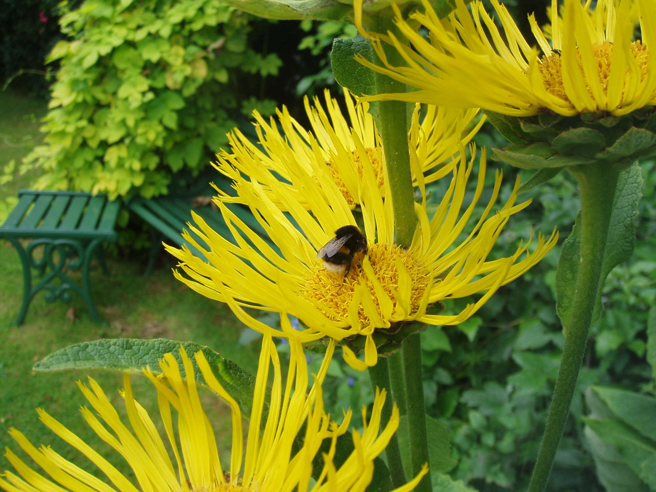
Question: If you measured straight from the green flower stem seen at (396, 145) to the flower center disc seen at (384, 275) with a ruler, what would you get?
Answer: 48 mm.

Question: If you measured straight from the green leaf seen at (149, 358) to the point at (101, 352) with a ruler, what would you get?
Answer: 15 mm.

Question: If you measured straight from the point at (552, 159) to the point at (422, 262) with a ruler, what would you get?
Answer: 63 mm.

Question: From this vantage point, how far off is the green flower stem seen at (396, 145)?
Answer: 253 mm.

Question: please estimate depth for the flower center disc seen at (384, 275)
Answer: 281 mm.

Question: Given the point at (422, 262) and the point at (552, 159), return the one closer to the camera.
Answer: The point at (552, 159).

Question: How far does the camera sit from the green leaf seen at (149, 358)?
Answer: 260 mm.

